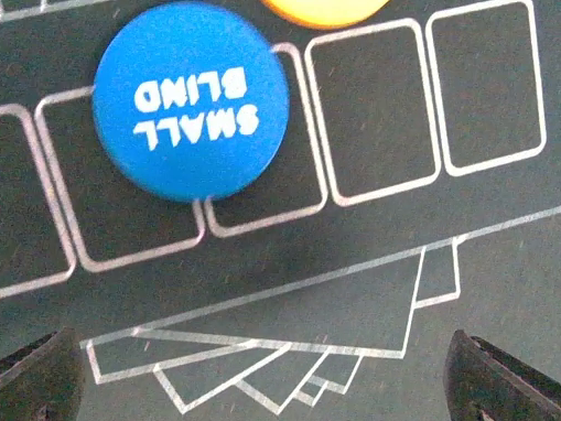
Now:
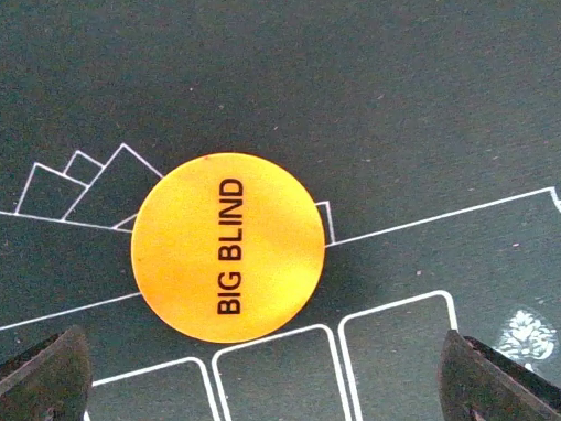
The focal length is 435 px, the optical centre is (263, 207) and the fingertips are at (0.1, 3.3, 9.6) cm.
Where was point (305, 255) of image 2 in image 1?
out of view
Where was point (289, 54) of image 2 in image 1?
out of view
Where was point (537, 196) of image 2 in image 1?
out of view
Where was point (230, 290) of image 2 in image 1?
out of view
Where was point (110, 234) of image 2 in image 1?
out of view
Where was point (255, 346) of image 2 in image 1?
[346, 39]
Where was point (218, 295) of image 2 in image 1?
out of view
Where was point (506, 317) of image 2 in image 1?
out of view
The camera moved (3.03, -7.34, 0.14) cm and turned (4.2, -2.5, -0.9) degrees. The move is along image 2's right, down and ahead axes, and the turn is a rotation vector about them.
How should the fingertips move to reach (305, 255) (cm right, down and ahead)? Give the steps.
In image 1: out of view, so can't triangulate
Estimated depth ~ 11.1 cm
Right of the camera = (x - centre x) * depth / focal length = (305 - 263) * 11.1 / 435 = 1.1 cm
Down from the camera = (y - centre y) * depth / focal length = (255 - 207) * 11.1 / 435 = 1.2 cm
From the fingertips = (right, down, depth) - fingertips = (1.1, 1.2, 11.1) - (0.1, 3.3, 9.6) = (1.0, -2.1, 1.5) cm
Between the fingers? no
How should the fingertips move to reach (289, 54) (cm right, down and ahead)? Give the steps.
In image 1: out of view, so can't triangulate
Estimated depth ~ 10.9 cm
Right of the camera = (x - centre x) * depth / focal length = (289 - 263) * 10.9 / 435 = 0.7 cm
Down from the camera = (y - centre y) * depth / focal length = (54 - 207) * 10.9 / 435 = -3.8 cm
From the fingertips = (right, down, depth) - fingertips = (0.7, -3.8, 10.9) - (0.1, 3.3, 9.6) = (0.6, -7.1, 1.3) cm
Between the fingers? no
